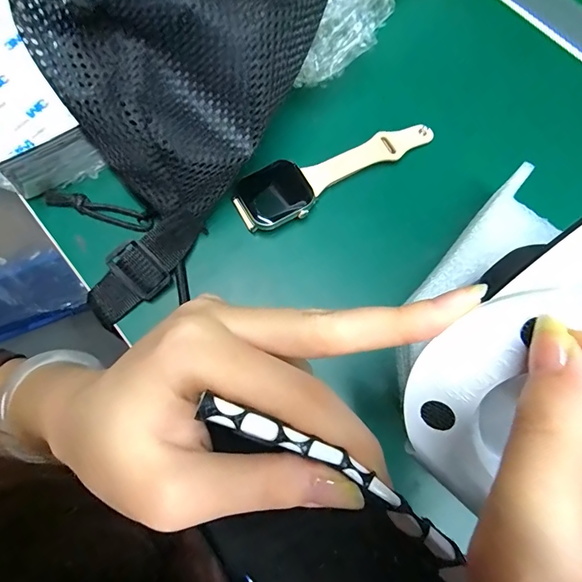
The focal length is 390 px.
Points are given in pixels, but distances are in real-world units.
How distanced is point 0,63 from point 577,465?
305 mm

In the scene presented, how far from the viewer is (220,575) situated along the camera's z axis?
289mm

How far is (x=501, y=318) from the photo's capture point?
10.0 cm

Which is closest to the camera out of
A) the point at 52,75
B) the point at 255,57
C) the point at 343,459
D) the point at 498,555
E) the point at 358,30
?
the point at 498,555

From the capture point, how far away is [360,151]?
244 mm

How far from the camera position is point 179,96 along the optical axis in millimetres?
189

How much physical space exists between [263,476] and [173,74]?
17.7cm

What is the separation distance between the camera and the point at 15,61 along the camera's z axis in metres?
0.22

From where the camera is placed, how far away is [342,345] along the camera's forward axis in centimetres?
11.3

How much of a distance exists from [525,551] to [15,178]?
0.26 m

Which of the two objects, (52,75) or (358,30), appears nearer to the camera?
(52,75)

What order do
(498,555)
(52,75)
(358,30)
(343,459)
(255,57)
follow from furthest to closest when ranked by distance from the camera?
(358,30)
(255,57)
(52,75)
(343,459)
(498,555)

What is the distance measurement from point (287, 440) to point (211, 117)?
6.37 inches

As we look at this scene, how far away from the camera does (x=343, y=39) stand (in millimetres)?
233

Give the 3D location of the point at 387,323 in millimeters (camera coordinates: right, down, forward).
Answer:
(27, 9, 110)

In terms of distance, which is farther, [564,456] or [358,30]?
[358,30]

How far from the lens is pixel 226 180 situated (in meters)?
0.21

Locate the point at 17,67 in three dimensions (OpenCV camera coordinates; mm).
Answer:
(-152, -124, 219)

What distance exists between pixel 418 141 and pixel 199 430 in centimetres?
21.9

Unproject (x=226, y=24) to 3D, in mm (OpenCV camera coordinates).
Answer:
(-32, -134, 198)

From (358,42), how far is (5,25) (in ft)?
0.66

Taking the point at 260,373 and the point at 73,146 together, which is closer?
the point at 260,373

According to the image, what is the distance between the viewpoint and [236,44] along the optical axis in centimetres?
20.3
